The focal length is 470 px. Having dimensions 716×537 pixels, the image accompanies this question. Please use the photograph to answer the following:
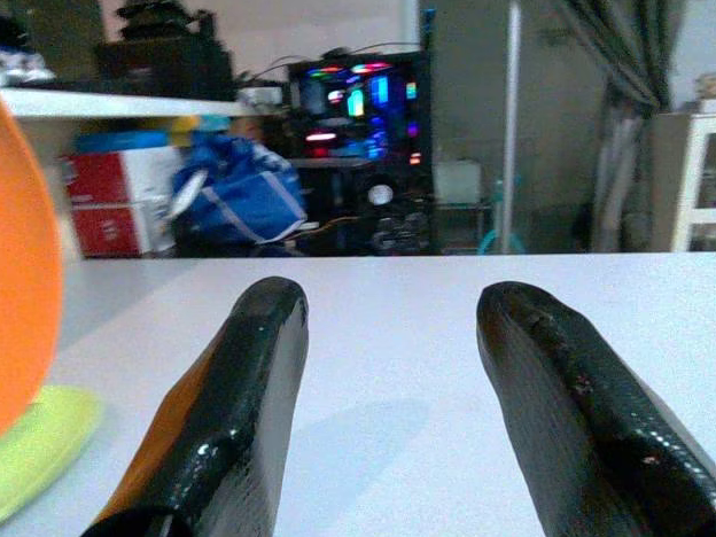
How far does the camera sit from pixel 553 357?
0.231 feet

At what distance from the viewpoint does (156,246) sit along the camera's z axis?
920 mm

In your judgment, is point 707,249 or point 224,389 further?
point 707,249

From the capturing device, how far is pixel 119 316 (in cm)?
62.0

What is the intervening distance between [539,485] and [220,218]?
89.9 cm

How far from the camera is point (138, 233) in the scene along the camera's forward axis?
0.897m

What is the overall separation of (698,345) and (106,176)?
947mm

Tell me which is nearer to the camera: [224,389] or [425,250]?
[224,389]

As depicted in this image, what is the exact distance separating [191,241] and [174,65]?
41.4 cm

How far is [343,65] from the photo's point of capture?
1.212 m

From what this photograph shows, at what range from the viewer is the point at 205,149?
923 millimetres

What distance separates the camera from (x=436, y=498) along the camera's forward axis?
29.5cm

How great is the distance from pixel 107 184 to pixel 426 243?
64.1cm

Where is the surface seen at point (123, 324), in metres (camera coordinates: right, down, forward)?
(-0.301, 0.071, 0.593)

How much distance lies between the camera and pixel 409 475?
0.314m

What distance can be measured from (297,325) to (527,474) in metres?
0.051

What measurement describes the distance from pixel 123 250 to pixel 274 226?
0.302m

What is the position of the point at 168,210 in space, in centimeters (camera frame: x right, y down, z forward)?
(-38.0, -11.6, 92.2)

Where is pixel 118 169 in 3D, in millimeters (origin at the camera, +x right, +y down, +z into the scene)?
(-452, -188, 867)

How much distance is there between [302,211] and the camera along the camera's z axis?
0.942 meters

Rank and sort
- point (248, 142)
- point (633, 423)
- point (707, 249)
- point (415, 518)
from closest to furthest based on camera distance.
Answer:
1. point (633, 423)
2. point (415, 518)
3. point (248, 142)
4. point (707, 249)

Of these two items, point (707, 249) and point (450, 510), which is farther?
point (707, 249)

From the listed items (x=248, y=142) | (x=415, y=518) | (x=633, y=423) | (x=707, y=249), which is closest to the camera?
(x=633, y=423)
